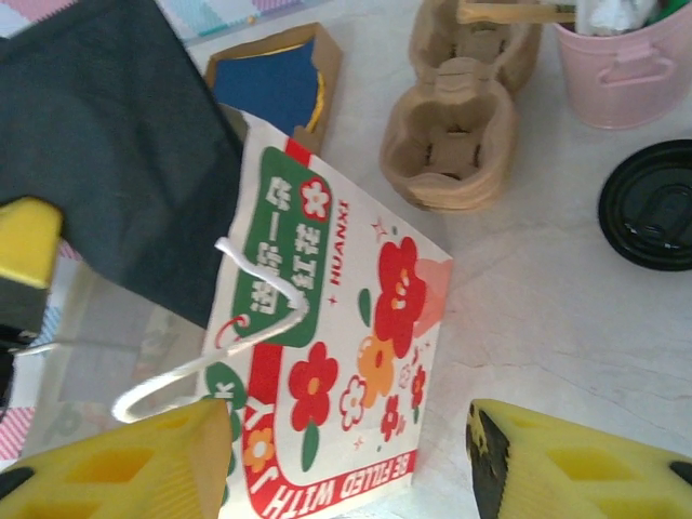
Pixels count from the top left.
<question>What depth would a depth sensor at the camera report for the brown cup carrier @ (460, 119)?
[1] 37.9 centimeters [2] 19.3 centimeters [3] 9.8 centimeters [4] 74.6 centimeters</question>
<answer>1</answer>
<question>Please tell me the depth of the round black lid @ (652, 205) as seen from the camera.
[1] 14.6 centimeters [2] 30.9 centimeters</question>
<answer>2</answer>
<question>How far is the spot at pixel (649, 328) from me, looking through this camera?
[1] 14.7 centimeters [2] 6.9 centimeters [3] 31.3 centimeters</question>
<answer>3</answer>
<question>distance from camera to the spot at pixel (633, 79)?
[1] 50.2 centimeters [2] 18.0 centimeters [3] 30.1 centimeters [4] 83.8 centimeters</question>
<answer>3</answer>
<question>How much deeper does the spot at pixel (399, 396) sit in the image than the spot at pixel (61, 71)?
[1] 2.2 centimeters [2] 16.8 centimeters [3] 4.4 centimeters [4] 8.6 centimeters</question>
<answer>2</answer>
